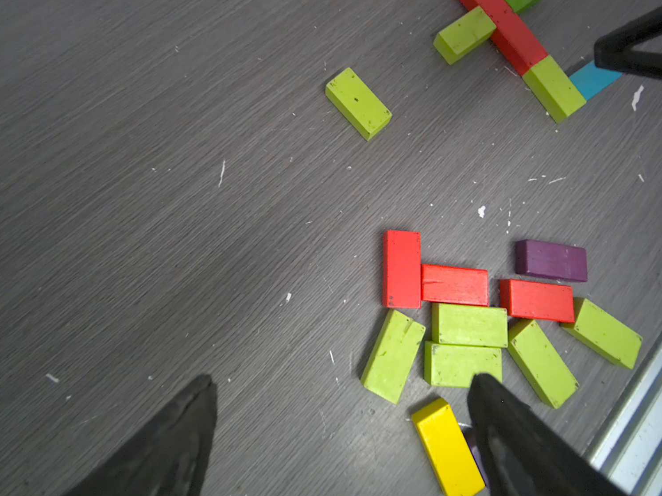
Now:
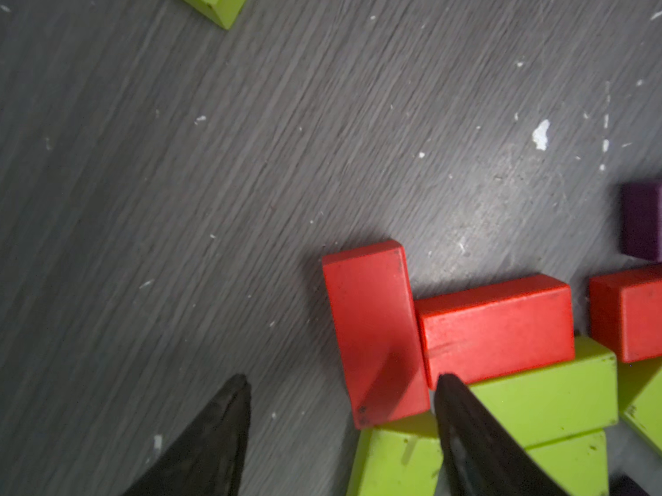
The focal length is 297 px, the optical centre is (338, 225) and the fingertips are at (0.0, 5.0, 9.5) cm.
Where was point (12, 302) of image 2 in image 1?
[253, 213]
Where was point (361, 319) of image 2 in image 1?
[398, 257]
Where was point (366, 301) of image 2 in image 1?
[402, 250]
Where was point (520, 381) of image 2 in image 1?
[463, 308]
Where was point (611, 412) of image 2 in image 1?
[505, 339]
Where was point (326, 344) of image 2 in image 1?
[376, 273]
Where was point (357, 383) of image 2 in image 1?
[391, 284]
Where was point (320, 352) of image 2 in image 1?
[373, 276]
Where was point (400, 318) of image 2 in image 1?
[414, 262]
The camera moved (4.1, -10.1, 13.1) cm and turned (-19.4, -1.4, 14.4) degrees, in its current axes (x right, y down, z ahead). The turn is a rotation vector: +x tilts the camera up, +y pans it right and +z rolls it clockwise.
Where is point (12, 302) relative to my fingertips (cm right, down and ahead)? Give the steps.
Same point in image 1: (253, 213)
Lens distortion: small
With the camera's turn undone = (253, 213) rotated by (19.4, 1.4, -14.4) degrees = (242, 131)
Parallax in x = 242 - 12 = 230 px
Pixels from centre = 242 - 338 = -96 px
Depth = (focal length · move right - pixels from centre · move ahead) / parallax = (297 · 4.1 - (-96) · 13.1) / 230 = (1217.7 - (-1257.6)) / 230 = 2475.3 / 230 = 10.8 cm
Right of the camera ≈ -11.9 cm
Down from the camera ≈ 2.6 cm
From the fingertips = (right, down, depth) - fingertips = (-11.9, 2.6, 10.8) - (0.0, 5.0, 9.5) = (-11.9, -2.4, 1.3) cm
Between the fingers? no
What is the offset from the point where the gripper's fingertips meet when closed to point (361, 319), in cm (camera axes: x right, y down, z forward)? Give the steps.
Same point in image 1: (398, 257)
Lens distortion: small
With the camera's turn undone = (398, 257) rotated by (19.4, 1.4, -14.4) degrees = (401, 138)
Parallax in y = 138 - 319 = -181 px
Pixels from centre = 138 - 225 = -87 px
Depth = (focal length · move down - pixels from centre · move ahead) / parallax = (297 · (-10.1) - (-87) · 13.1) / (-181) = (-2999.7 - (-1139.7)) / (-181) = -1860 / (-181) = 10.3 cm
Right of the camera ≈ 0.8 cm
Down from the camera ≈ 3.1 cm
From the fingertips = (right, down, depth) - fingertips = (0.8, 3.1, 10.3) - (0.0, 5.0, 9.5) = (0.8, -1.9, 0.8) cm
Between the fingers? no
